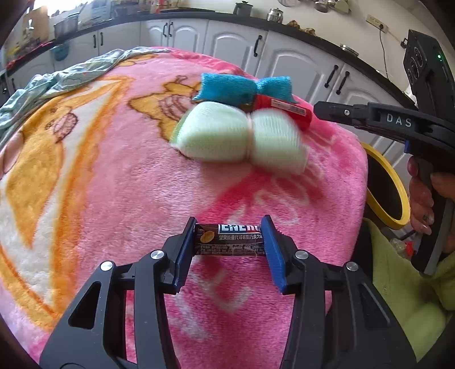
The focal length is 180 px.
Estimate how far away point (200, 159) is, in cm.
16.9
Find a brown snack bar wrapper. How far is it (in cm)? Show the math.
Location: (229, 240)
Edge pixels: (229, 256), (230, 224)
Apparent size = √((230 - 229)² + (256 - 224)²) = 32 px
Real size ≈ 2.1 cm
Depth = focal length × real size / apparent size = 180 × 2.1 / 32 = 11.8 cm
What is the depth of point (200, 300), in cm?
9.5
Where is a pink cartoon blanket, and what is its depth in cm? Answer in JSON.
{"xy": [119, 182], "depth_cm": 13.6}
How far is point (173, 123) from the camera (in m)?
0.20
